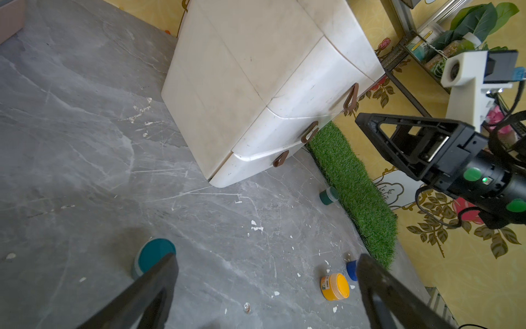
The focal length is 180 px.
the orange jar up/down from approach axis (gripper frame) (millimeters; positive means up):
-213
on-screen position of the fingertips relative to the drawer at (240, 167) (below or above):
below
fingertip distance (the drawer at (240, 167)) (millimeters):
167
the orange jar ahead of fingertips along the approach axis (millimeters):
114
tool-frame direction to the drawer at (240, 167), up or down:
down
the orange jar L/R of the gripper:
right
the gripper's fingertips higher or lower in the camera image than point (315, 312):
higher
